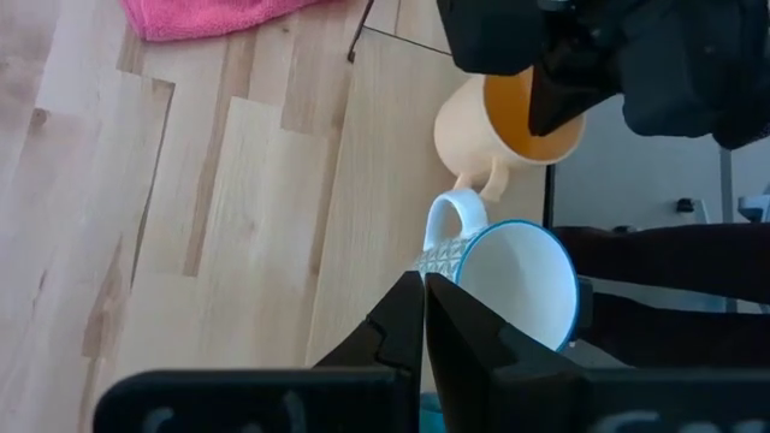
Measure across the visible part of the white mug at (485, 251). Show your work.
Real size: about 10.9 cm
Edge pixels: (428, 218), (578, 307)
Size in pixels = sqrt((578 - 428)^2 + (307 - 218)^2) = 174 px
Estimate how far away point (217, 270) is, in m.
0.313
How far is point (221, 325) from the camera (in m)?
0.309
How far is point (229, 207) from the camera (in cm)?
32.1
